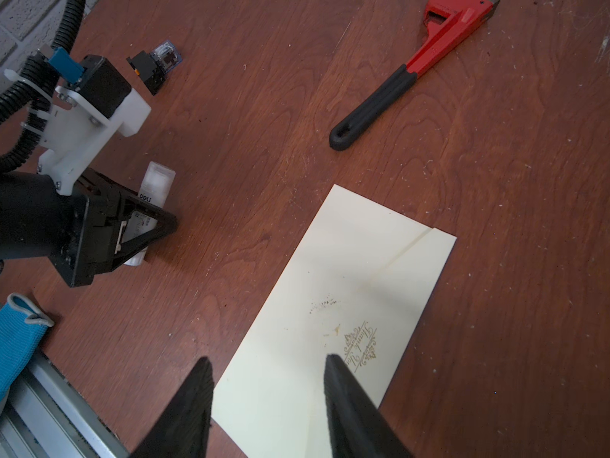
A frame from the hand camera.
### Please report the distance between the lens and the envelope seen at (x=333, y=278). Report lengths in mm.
232 millimetres

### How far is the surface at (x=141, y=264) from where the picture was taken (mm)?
254 millimetres

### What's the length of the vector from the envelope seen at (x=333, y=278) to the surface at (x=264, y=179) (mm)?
121 millimetres

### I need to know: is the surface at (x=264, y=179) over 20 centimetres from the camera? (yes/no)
yes

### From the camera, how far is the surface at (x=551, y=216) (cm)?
23.4 centimetres

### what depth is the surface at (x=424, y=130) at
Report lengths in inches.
10.7 inches

